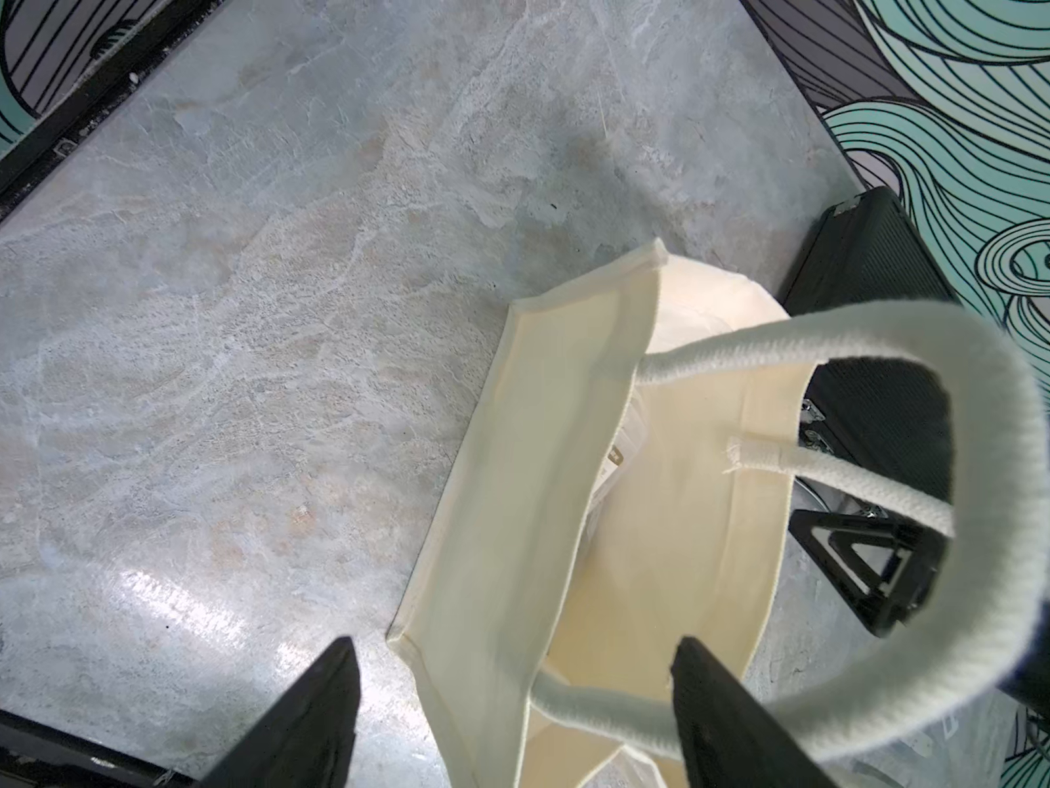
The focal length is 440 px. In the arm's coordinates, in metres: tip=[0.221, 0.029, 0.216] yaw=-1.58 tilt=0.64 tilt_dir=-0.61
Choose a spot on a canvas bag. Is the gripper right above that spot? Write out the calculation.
Canvas bag: pixel (682, 562)
Spot straight below the gripper: (389, 497)
Error right in the image: about 0.150 m
Error up in the image: about -0.030 m
Image right, in the arm's axes = (cos(yaw), sin(yaw)) = (cos(-1.58), sin(-1.58)) = (-0.009, -1.000)
Image up, in the arm's axes = (-sin(yaw), cos(yaw)) = (1.000, -0.009)
Move = error right * image right + error up * image up = 0.150 * (-0.009, -1.000) + (-0.030) * (1.000, -0.009) = (-0.031, -0.150) m
Target = tip + move = (0.221, 0.029) + (-0.031, -0.150) = (0.190, -0.121) m
Length of the move = sqrt((-0.031)^2 + (-0.150)^2) = 0.153 m
Lined up (within 0.02 m)? 0.153 >= 0.02, so no
